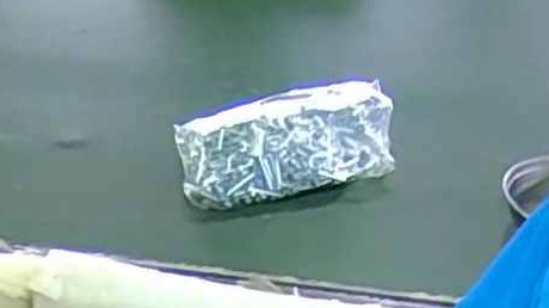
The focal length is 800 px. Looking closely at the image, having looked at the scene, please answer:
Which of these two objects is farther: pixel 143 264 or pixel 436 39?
pixel 436 39

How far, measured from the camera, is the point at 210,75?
135.4cm

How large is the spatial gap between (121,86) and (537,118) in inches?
25.99

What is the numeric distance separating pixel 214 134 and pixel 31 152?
248mm

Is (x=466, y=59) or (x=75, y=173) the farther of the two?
(x=466, y=59)

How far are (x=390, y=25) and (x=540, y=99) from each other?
0.921 ft

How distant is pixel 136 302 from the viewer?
2.586ft

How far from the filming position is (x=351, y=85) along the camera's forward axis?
1018 mm

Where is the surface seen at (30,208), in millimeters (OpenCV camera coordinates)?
(-325, 72, 1074)

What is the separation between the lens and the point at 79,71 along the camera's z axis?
4.072ft

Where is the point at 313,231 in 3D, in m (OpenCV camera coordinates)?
(0.045, 0.088, 0.922)

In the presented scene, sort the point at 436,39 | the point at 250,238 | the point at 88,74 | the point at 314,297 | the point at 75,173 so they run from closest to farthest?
the point at 314,297
the point at 250,238
the point at 75,173
the point at 88,74
the point at 436,39

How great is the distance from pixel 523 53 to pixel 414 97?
0.21m

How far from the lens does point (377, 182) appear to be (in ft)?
3.28

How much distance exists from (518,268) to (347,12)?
1188 mm

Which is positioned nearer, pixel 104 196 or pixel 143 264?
pixel 143 264

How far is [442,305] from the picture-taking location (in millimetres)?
798

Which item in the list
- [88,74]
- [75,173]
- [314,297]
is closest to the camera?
[314,297]

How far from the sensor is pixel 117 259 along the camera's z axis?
2.772 ft

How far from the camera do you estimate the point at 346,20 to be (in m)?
1.42

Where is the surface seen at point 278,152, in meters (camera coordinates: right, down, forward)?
(0.005, -0.002, 0.975)

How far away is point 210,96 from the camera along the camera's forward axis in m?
1.31

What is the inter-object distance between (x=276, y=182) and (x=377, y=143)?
6.05 inches
